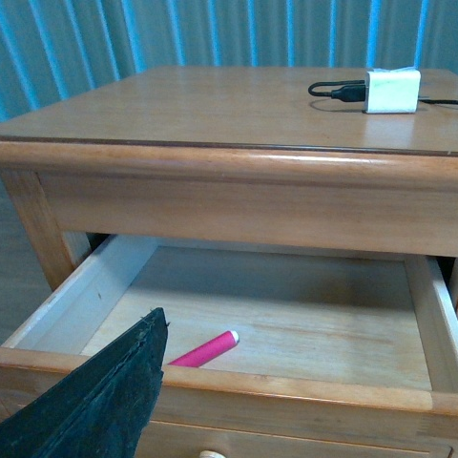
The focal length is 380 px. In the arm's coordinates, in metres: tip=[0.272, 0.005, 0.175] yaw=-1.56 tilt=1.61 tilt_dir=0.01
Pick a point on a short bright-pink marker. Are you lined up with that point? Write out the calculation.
Short bright-pink marker: at (205, 349)
Where the gripper would land if it went straight down: below the image
Error right in the image ≈ -0.093 m
Error up in the image ≈ 0.198 m
Image right, in the arm's axes = (cos(yaw), sin(yaw)) = (cos(-1.56), sin(-1.56)) = (0.011, -1.000)
Image up, in the arm's axes = (-sin(yaw), cos(yaw)) = (1.000, 0.011)
Move = error right × image right + error up × image up = -0.093 × (0.011, -1.000) + 0.198 × (1.000, 0.011) = (0.197, 0.095) m
Goal = tip + move = (0.272, 0.005) + (0.197, 0.095) = (0.469, 0.100) m
Distance to move = √(0.197² + 0.095²) = 0.219 m
Lined up (within 0.02 m)? 0.219 ≥ 0.02, so no
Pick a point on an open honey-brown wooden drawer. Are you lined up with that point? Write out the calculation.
Open honey-brown wooden drawer: at (436, 315)
Where the gripper would land if it went straight down: below the image
Error right in the image ≈ 0.123 m
Error up in the image ≈ 0.188 m
Image right, in the arm's axes = (cos(yaw), sin(yaw)) = (cos(-1.56), sin(-1.56)) = (0.011, -1.000)
Image up, in the arm's axes = (-sin(yaw), cos(yaw)) = (1.000, 0.011)
Move = error right × image right + error up × image up = 0.123 × (0.011, -1.000) + 0.188 × (1.000, 0.011) = (0.189, -0.121) m
Goal = tip + move = (0.272, 0.005) + (0.189, -0.121) = (0.461, -0.116) m
Distance to move = √(0.189² + (-0.121)²) = 0.224 m
Lined up (within 0.02 m)? 0.224 ≥ 0.02, so no
